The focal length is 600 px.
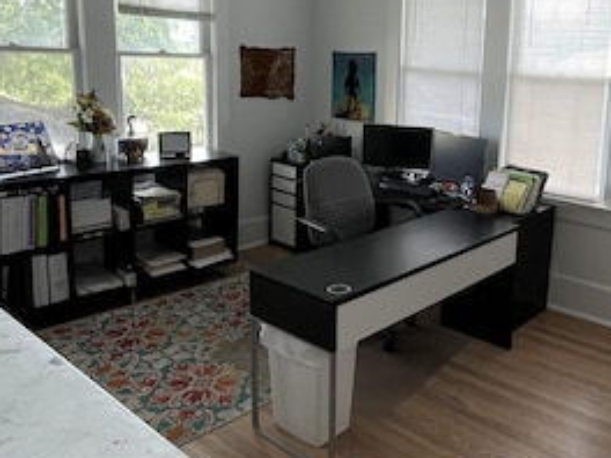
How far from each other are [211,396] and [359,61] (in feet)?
8.89

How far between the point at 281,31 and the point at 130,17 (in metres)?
1.14

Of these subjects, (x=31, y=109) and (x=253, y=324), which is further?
(x=31, y=109)

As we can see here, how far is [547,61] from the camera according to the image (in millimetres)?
3381

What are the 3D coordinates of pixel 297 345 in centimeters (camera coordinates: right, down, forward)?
(0, 43, 240)

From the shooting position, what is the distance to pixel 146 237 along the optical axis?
14.0 ft

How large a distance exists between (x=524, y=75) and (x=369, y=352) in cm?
194

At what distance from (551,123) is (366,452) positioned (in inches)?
87.5

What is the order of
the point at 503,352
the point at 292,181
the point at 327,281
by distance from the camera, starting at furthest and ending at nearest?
the point at 292,181 > the point at 503,352 > the point at 327,281

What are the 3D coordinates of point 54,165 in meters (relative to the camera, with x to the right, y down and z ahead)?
(-1.33, -0.38, 3.70)

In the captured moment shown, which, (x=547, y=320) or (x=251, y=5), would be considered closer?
(x=547, y=320)

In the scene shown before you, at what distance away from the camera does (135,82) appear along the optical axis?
4.11 meters

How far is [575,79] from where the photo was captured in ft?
10.7

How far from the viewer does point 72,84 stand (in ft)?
12.7

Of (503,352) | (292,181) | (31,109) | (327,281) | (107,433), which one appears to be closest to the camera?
(107,433)

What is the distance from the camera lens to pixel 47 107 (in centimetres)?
383

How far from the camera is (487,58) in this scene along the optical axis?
3.65 meters

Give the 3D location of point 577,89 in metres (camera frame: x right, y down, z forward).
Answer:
(1.64, -0.85, 3.27)

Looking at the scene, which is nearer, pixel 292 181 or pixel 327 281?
pixel 327 281

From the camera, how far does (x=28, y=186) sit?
11.3ft

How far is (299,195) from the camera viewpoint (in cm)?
449

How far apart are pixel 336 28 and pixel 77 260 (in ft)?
8.02

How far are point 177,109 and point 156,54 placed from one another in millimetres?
398
